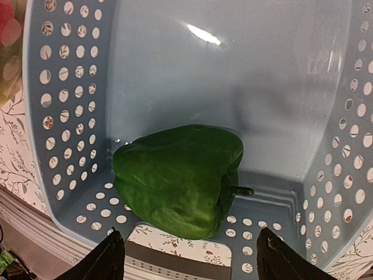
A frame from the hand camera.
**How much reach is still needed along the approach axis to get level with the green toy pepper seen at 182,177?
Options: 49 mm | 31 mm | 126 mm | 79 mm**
31 mm

